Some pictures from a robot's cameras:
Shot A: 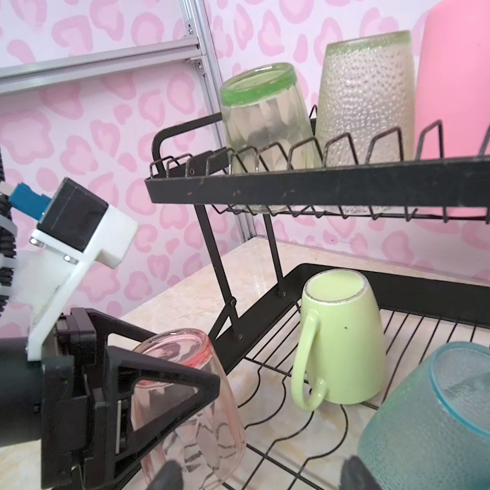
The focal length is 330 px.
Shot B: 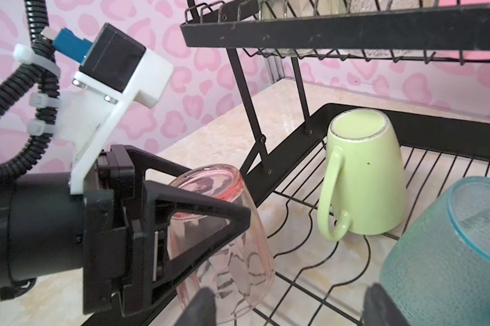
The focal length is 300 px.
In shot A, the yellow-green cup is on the right.
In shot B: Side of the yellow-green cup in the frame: right.
